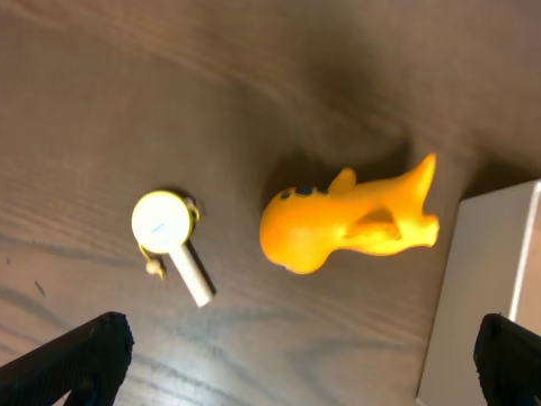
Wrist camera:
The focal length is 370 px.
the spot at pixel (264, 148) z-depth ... 33.8 cm
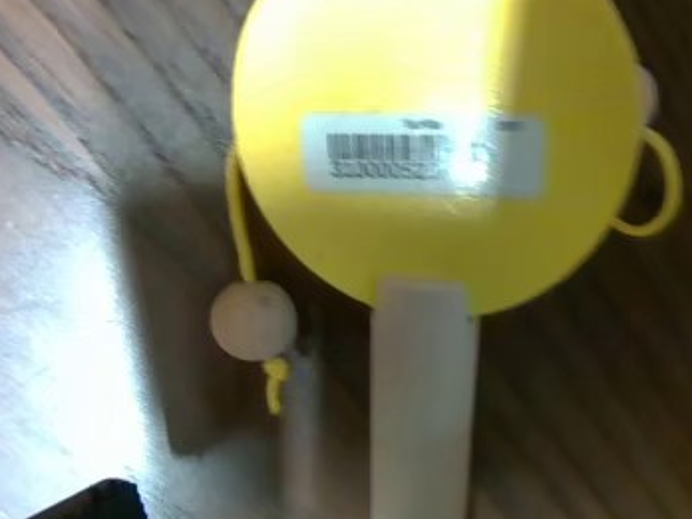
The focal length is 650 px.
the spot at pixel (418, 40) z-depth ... 7.4 cm
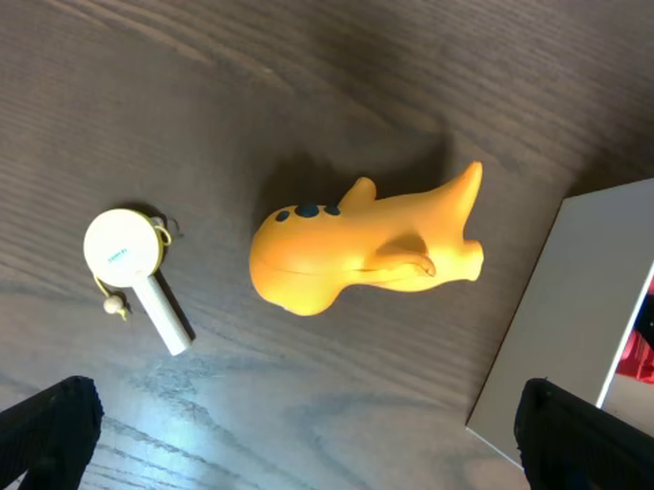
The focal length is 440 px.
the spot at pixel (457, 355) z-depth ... 32.2 cm
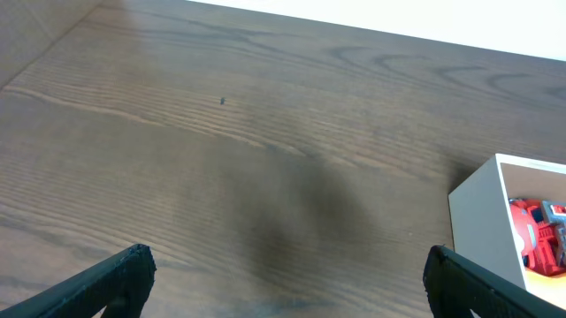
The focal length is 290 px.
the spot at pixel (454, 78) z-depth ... 51.5 cm
